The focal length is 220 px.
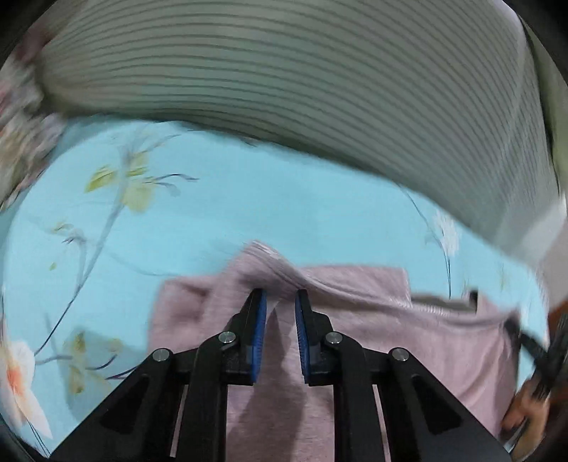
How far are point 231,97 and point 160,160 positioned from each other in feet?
0.262

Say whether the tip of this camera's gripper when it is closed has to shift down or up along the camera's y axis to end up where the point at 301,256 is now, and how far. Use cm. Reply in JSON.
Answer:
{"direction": "up", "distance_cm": 2.3}

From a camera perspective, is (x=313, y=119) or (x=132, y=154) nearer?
(x=132, y=154)

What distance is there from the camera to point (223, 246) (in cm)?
13.8

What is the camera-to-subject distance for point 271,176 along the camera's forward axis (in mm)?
168

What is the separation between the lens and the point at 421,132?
16.2 cm

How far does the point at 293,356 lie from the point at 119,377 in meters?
0.108

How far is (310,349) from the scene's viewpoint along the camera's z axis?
0.073 m

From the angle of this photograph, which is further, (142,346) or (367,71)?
(367,71)

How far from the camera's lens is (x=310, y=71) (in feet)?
0.443

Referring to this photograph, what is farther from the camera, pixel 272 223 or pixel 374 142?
pixel 374 142

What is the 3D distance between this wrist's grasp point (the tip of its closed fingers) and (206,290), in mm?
43

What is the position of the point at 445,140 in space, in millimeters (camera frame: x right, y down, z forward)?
(172, -103, 162)

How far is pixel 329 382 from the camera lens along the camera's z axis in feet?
0.213

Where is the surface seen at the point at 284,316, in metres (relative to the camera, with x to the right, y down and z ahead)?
(0.003, 0.045, 0.123)

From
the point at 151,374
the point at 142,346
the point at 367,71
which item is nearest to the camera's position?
the point at 151,374

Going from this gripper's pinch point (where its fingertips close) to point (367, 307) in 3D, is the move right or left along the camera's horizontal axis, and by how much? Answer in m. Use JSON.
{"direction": "right", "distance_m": 0.058}

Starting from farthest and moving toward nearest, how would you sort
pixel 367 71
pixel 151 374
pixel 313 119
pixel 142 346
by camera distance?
pixel 313 119
pixel 367 71
pixel 142 346
pixel 151 374

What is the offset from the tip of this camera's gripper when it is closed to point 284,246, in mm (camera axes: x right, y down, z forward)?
(4, -30, 19)

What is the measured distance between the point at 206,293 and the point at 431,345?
0.184m

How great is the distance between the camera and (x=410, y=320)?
5.41 inches

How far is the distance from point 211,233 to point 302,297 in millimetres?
72

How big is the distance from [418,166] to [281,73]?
166 mm

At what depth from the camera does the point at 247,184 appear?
16.0 cm

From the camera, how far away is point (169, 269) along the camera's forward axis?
12.2 cm

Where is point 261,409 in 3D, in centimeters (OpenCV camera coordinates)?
(-1.0, 9.7, 9.8)

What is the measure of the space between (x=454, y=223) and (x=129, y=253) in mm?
350
